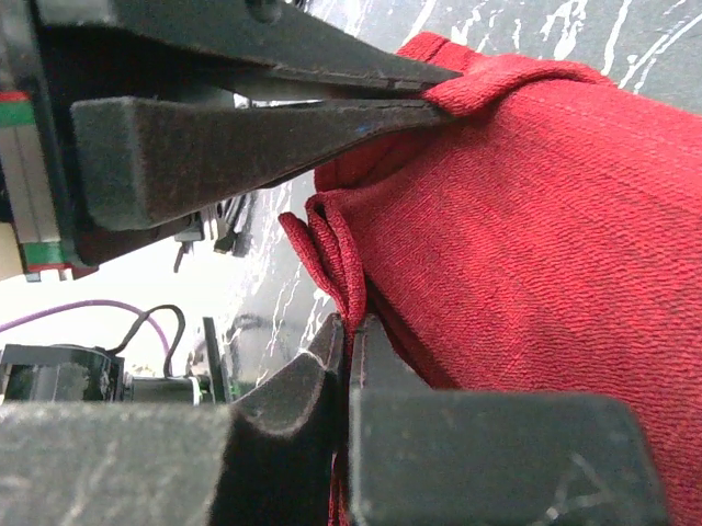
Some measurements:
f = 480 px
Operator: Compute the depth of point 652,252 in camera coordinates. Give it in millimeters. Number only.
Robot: 93
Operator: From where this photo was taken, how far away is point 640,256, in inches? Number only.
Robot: 3.7
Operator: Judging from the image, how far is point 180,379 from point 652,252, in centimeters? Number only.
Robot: 37.7
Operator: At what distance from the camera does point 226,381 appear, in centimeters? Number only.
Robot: 38.2
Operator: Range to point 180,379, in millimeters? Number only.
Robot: 397
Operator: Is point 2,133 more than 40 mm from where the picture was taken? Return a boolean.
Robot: True
